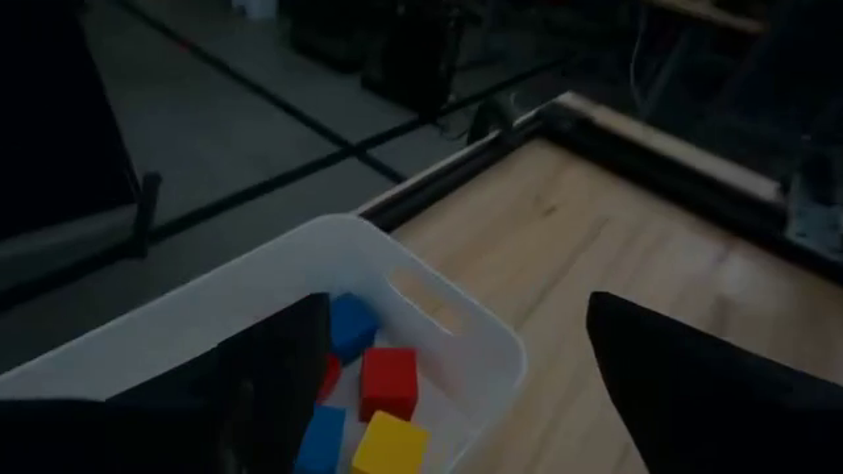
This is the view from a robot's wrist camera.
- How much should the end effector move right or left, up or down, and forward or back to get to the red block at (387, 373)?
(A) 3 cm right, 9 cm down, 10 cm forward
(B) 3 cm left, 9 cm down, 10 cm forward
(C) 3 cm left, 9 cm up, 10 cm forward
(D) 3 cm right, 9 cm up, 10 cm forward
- (B) 3 cm left, 9 cm down, 10 cm forward
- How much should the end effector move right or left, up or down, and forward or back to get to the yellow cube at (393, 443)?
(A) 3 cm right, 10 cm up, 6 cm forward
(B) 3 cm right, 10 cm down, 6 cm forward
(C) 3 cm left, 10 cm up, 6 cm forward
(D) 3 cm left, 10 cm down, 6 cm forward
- (D) 3 cm left, 10 cm down, 6 cm forward
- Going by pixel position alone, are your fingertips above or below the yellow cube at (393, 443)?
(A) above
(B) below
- (A) above
